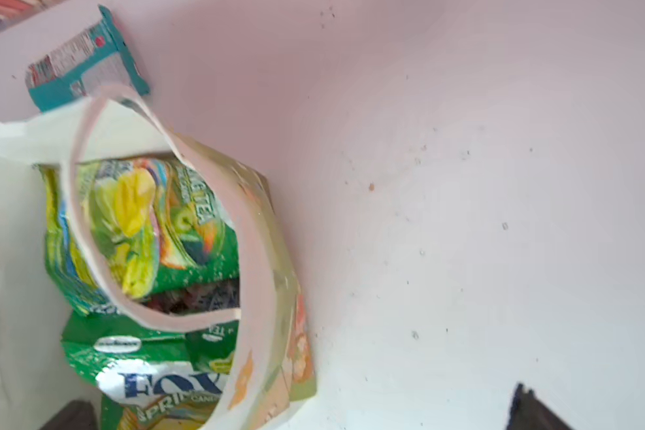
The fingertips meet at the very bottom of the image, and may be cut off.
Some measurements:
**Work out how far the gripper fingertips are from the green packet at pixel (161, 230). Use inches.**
8.6 in

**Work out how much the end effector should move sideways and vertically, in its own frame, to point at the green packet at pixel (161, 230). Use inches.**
left: 3.7 in, then down: 2.9 in

